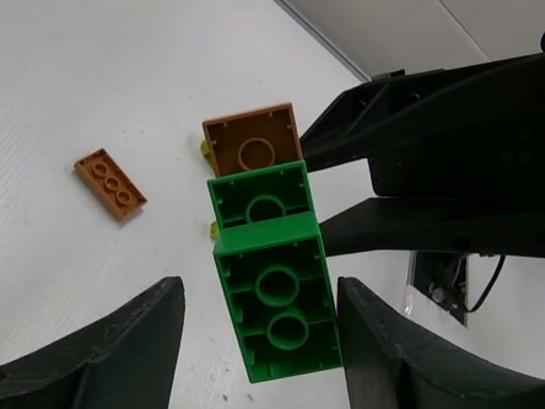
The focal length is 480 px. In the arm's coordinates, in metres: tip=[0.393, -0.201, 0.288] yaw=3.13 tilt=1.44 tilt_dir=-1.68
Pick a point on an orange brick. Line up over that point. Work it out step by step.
Orange brick: pixel (254, 140)
Spot straight below the gripper: (257, 286)
Gap right in the image: about -0.008 m
Gap up in the image: about 0.049 m
Image right, in the arm's axes = (cos(yaw), sin(yaw)) = (cos(3.13), sin(3.13)) = (-1.000, 0.012)
Image up, in the arm's axes = (-sin(yaw), cos(yaw)) = (-0.012, -1.000)
Move = gap right * image right + gap up * image up = -0.008 * (-1.000, 0.012) + 0.049 * (-0.012, -1.000) = (0.007, -0.049) m
Target = tip + move = (0.393, -0.201) + (0.007, -0.049) = (0.400, -0.250) m
Length of the move = sqrt(0.007^2 + (-0.049)^2) = 0.049 m
Lined up to begin with (within 0.02 m)? 0.049 >= 0.02, so no
